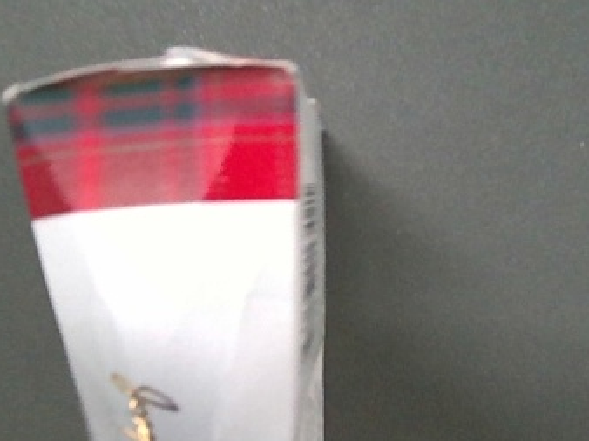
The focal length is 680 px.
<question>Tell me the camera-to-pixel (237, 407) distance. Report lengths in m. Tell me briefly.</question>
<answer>Close to 0.083 meters.</answer>
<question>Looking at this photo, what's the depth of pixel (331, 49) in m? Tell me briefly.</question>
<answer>Depth: 0.187 meters.</answer>
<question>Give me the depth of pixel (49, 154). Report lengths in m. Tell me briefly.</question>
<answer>I'd estimate 0.079 meters.</answer>
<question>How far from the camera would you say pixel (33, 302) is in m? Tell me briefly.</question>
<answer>About 0.199 meters.</answer>
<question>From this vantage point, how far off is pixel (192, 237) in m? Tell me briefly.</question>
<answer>Close to 0.080 meters.</answer>
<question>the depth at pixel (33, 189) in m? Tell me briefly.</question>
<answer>That's 0.080 meters.</answer>
